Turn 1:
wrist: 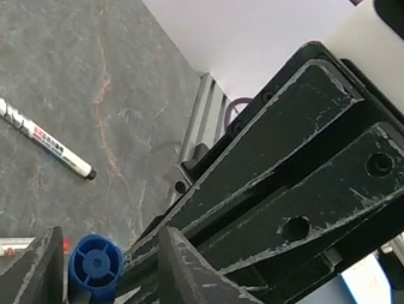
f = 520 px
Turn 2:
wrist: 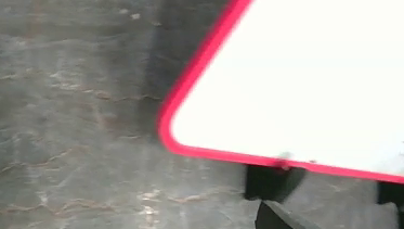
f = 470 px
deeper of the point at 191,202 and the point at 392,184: The point at 392,184.
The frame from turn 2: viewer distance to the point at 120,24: 0.239 meters.
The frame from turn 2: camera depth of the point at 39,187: 0.205 meters.
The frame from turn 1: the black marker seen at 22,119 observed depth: 0.362 meters.
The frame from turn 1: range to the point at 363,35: 0.196 meters.
